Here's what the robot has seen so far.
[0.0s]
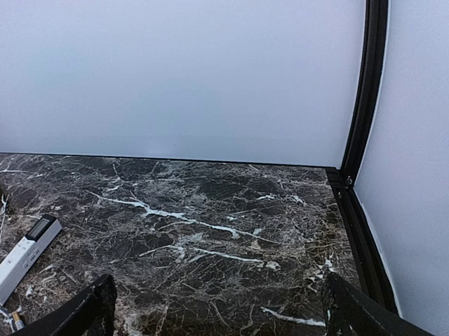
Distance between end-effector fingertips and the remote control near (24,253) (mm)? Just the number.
292
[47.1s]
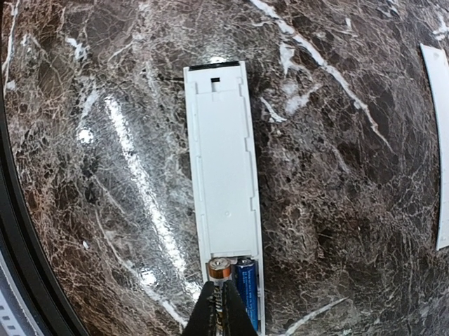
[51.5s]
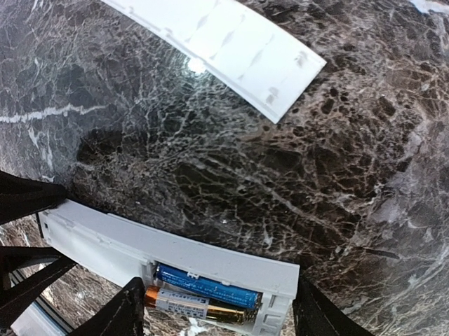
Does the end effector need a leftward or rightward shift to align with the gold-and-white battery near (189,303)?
left
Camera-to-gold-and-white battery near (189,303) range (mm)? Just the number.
85
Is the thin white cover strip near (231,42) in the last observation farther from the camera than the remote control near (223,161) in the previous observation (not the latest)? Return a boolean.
false
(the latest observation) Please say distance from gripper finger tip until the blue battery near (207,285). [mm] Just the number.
12
